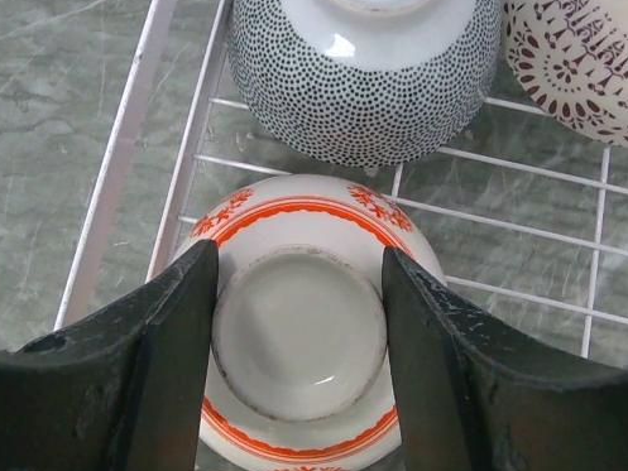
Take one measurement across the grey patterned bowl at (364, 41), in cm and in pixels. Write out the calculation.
Real size ≈ 10.1 cm
Edge pixels: (230, 29), (499, 29)
Apparent size = 499 - 230 = 269 px
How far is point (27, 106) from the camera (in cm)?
26.4
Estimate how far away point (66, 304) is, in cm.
13.8
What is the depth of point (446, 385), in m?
0.083
